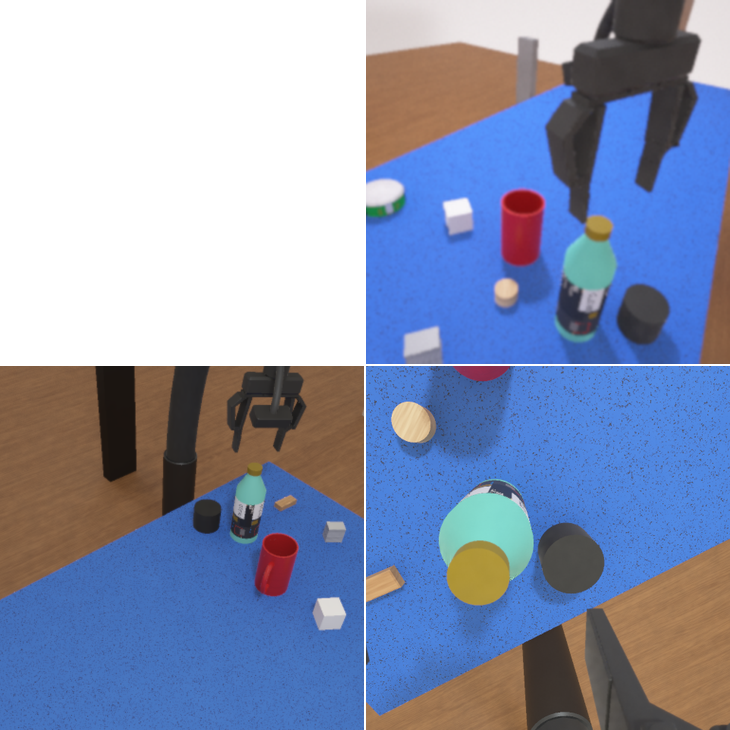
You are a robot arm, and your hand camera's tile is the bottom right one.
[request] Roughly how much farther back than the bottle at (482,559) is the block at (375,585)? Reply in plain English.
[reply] Behind the bottle at (482,559), at a greater camera distance, sits the block at (375,585), by 17.0 cm.
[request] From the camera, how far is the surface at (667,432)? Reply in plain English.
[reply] Along the camera's viewing axis, the surface at (667,432) is 31.5 cm out.
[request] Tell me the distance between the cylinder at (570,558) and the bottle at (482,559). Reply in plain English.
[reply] The 3D distance between the cylinder at (570,558) and the bottle at (482,559) comes to 15.8 cm.
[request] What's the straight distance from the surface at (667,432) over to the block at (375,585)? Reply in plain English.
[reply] Straight-line distance, the surface at (667,432) to the block at (375,585): 34.7 cm.
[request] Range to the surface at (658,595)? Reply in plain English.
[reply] Along the camera's viewing axis, the surface at (658,595) is 131.4 cm out.
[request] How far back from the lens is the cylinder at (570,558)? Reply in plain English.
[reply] Along the camera's viewing axis, the cylinder at (570,558) is 29.0 cm out.
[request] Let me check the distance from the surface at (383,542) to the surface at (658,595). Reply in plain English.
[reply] The surface at (383,542) and the surface at (658,595) sit about 121.5 cm from each other.
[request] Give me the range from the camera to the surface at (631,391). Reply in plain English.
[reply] In camera coordinates, the surface at (631,391) has a depth of 29.8 cm.
